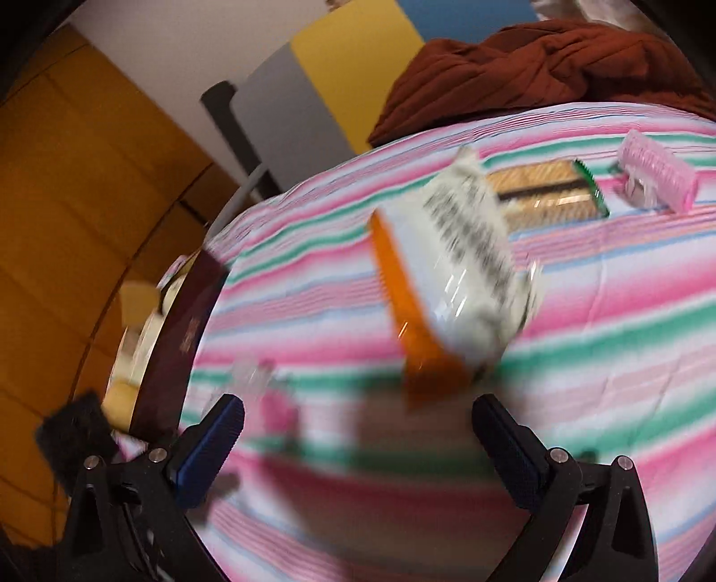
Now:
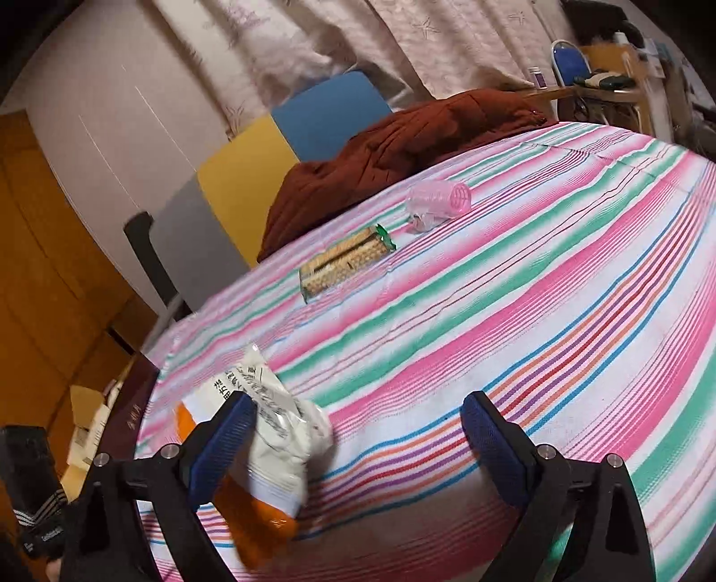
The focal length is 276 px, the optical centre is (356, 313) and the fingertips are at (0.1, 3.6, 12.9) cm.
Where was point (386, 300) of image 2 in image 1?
[601, 313]
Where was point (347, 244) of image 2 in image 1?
[539, 177]
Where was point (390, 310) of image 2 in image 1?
[607, 340]
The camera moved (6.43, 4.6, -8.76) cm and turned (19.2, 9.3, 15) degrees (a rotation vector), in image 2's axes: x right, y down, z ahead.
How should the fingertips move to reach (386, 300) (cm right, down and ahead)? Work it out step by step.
Match in image 1: (601, 313)
Lens distortion: too large to triangulate
Depth by eye ≈ 21.0 cm
Right of the camera = (x − centre x) × depth ÷ focal length = (386 − 356) × 21.0 ÷ 276 = 2.3 cm
Down from the camera = (y − centre y) × depth ÷ focal length = (300 − 313) × 21.0 ÷ 276 = -1.0 cm
From the fingertips = (right, down, depth) − fingertips = (2.3, -1.0, 21.0) − (0.1, 3.6, 12.9) = (2.2, -4.6, 8.1) cm
Between the fingers? no
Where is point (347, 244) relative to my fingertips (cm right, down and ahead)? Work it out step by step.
Match in image 1: (539, 177)
Lens distortion: too large to triangulate
Depth by eye ≈ 28.4 cm
Right of the camera ≈ -1.0 cm
Down from the camera ≈ -7.3 cm
From the fingertips = (right, down, depth) − fingertips = (-1.0, -7.3, 28.4) − (0.1, 3.6, 12.9) = (-1.1, -10.9, 15.5) cm
Between the fingers? no
